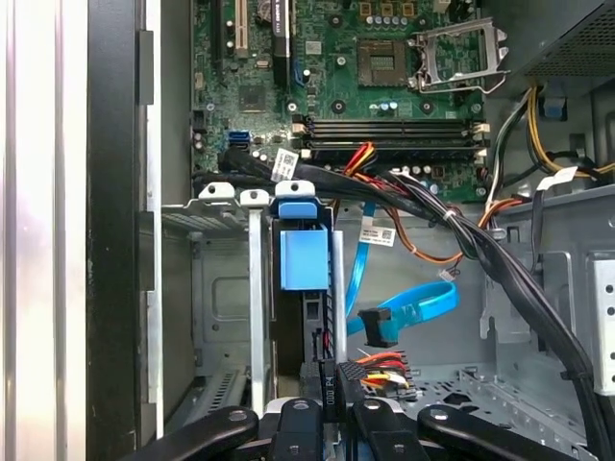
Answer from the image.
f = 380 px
the point at (506, 207)/the disk located at (305, 260) closer to camera:
disk located at (305, 260)
the point at (449, 291)–the disk located at (305, 260) distance (mm):
79
measured depth of the red-orange lead located at (383, 357) (mm):
186
